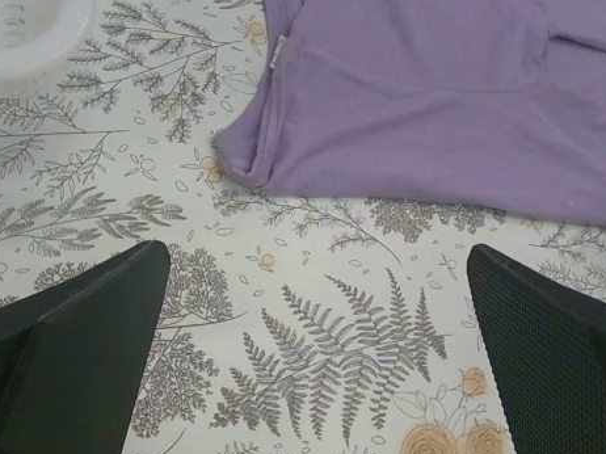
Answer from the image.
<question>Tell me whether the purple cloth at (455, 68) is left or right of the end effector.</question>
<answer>right</answer>
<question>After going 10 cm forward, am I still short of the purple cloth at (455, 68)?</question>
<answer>yes</answer>
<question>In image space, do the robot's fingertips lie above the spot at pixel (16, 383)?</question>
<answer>yes</answer>
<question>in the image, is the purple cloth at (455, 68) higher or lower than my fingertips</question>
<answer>higher</answer>
